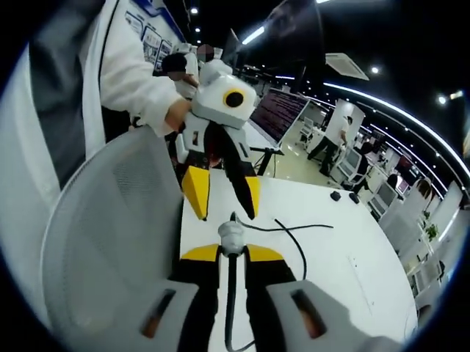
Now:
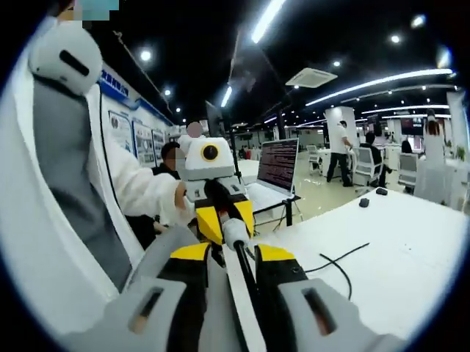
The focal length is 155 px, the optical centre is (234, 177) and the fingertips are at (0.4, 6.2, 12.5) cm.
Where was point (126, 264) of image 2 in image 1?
[79, 151]
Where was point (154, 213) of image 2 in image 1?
[136, 113]
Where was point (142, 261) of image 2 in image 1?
[98, 153]
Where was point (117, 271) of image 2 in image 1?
[66, 158]
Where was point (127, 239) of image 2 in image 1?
[92, 127]
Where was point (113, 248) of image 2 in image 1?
[70, 128]
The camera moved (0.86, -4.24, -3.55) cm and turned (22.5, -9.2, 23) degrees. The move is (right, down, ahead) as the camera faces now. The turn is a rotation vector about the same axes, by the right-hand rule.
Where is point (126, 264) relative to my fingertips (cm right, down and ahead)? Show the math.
In image 1: (79, 151)
Lens distortion: too large to triangulate
Depth by eye ~ 17.3 cm
Right of the camera ~ -17.3 cm
Down from the camera ~ 14.0 cm
From the fingertips = (right, down, depth) - fingertips = (-17.3, 14.0, 17.3) - (0.4, 6.2, 12.5) = (-17.7, 7.8, 4.8) cm
Is that point where the fingertips would close? no
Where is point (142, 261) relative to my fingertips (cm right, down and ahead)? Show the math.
In image 1: (98, 153)
Lens distortion: too large to triangulate
Depth by eye ~ 21.1 cm
Right of the camera ~ -16.7 cm
Down from the camera ~ 15.2 cm
From the fingertips = (right, down, depth) - fingertips = (-16.7, 15.2, 21.1) - (0.4, 6.2, 12.5) = (-17.1, 9.0, 8.6) cm
Is that point where the fingertips would close? no
